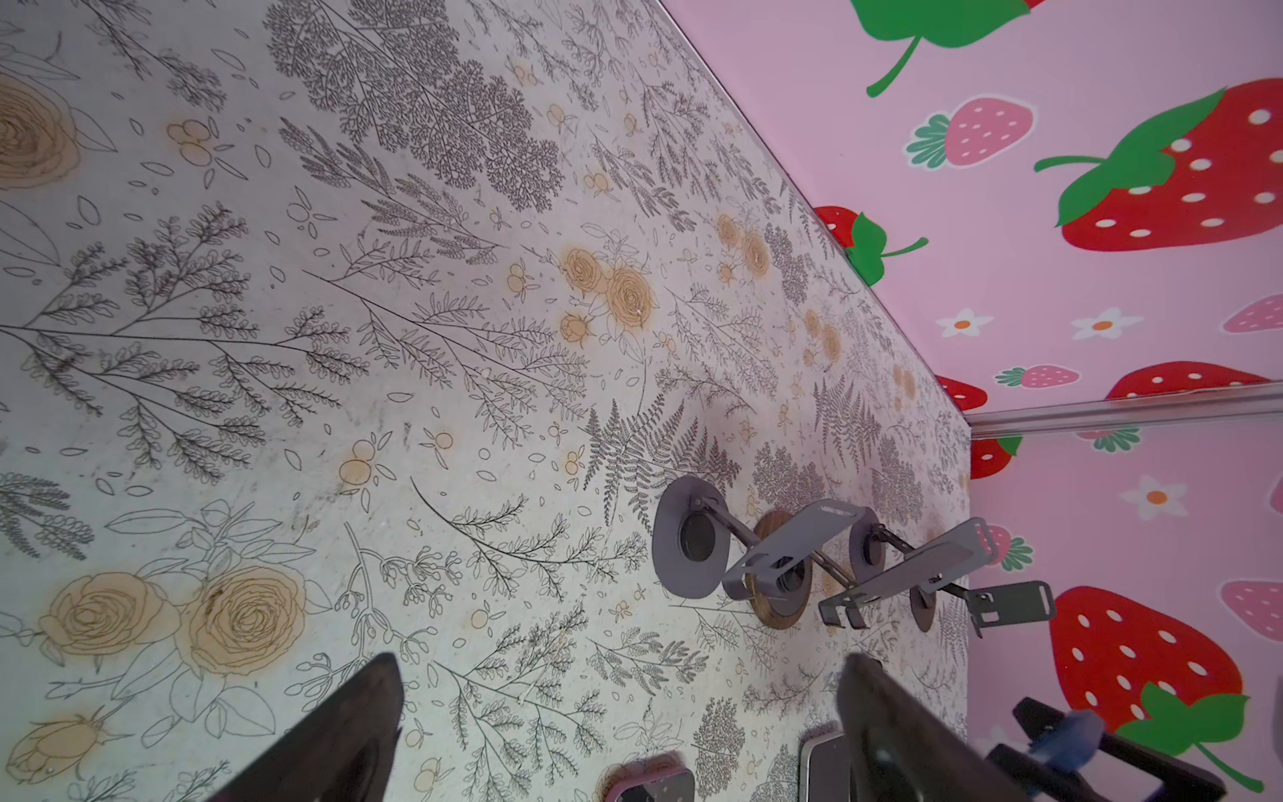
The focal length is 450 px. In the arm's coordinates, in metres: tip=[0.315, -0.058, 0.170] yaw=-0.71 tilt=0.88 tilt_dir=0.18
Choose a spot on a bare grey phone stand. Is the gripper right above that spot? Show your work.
Bare grey phone stand: pixel (768, 577)
Going straight down, the gripper lands at: (415, 582)
Offset right in the picture ≈ 0.213 m
Offset up in the picture ≈ -0.011 m
Picture right, in the arm's axes = (cos(yaw), sin(yaw)) = (cos(-0.71), sin(-0.71)) = (0.758, -0.652)
Picture up, in the arm's axes = (-sin(yaw), cos(yaw)) = (0.652, 0.758)
Move = offset right × picture right + offset up × picture up = 0.213 × (0.758, -0.652) + (-0.011) × (0.652, 0.758) = (0.154, -0.147) m
Goal = tip + move = (0.315, -0.058) + (0.154, -0.147) = (0.469, -0.205) m
Length of the move = √(0.154² + (-0.147)²) = 0.213 m
Lined up (within 0.02 m)? 0.213 ≥ 0.02, so no
